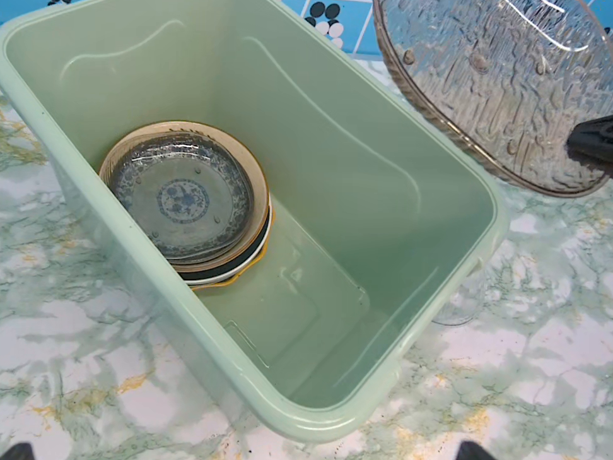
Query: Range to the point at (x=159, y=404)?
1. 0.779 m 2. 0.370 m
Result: 2.
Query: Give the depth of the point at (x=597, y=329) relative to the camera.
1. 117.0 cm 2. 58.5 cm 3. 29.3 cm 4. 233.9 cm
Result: 2.
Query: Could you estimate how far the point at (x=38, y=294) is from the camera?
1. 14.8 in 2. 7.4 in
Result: 1.
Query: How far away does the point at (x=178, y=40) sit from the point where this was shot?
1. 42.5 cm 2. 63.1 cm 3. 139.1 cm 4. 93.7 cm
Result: 1.
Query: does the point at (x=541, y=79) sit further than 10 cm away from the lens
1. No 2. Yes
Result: 2.
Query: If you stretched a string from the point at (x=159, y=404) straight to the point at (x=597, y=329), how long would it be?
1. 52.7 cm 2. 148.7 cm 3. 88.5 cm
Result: 1.
